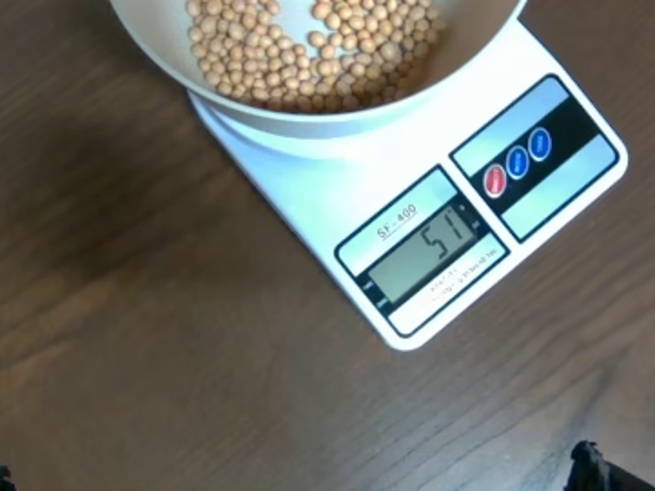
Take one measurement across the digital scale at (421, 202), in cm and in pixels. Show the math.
Real size ≈ 15.4 cm
Edges: (295, 230), (529, 33)
Apparent size = √((529 - 295)² + (230 - 33)²) = 306 px
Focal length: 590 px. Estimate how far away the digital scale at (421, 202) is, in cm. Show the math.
Depth = focal length × real size / apparent size = 590 × 15.4 / 306 = 29.7 cm
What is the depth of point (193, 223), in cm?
30.9
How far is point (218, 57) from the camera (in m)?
0.269
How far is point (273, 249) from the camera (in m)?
0.306
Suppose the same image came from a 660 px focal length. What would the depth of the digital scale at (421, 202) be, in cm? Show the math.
Depth = focal length × real size / apparent size = 660 × 15.4 / 306 = 33.2 cm
